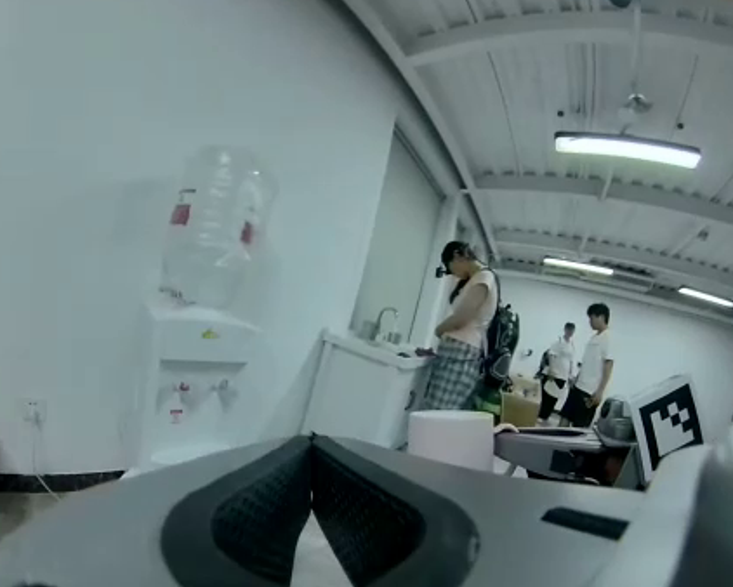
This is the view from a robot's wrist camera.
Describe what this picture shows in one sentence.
A wide-angle view past dark gripper jaws shows a white room with a water dispenser by the wall, a person with a backpack standing at a sink, and other people in the background under ceiling lights.
Give me the range from the camera to the spot at pixel (x=452, y=436). Roughly is fine.
Roughly 23cm.
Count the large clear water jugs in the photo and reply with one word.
One
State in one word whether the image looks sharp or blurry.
Blurry
